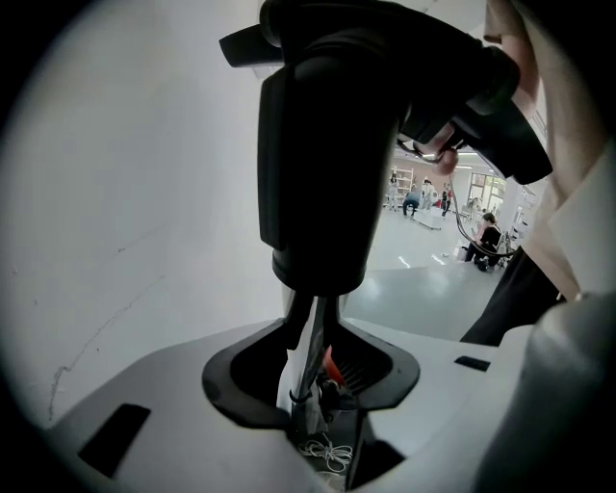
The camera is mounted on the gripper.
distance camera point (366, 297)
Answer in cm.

123.2cm

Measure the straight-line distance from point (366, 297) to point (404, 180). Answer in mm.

5679mm

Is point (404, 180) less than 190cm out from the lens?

Nope

